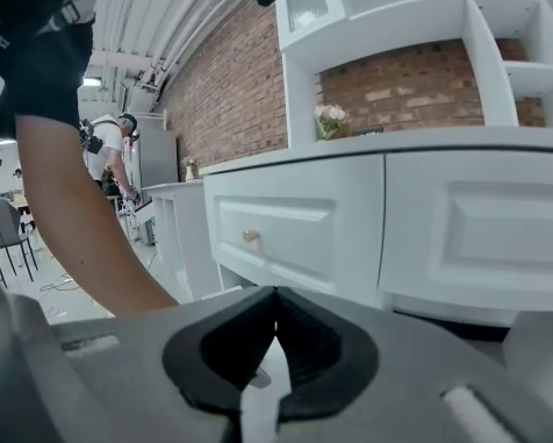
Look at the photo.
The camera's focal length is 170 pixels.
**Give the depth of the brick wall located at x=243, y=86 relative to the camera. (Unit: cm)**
118.7cm

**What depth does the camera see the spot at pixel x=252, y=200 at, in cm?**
30.3cm

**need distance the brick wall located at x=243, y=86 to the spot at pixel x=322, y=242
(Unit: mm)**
1529mm

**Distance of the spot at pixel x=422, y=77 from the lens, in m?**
0.458m

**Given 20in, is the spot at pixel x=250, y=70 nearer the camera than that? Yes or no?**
no

